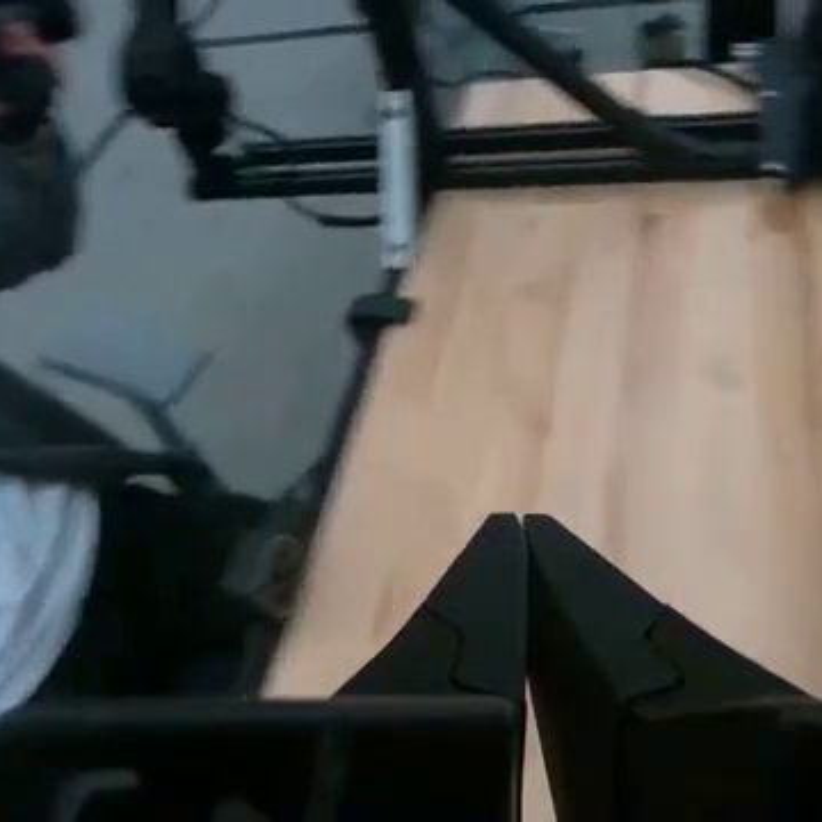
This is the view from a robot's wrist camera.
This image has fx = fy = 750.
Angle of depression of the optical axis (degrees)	51
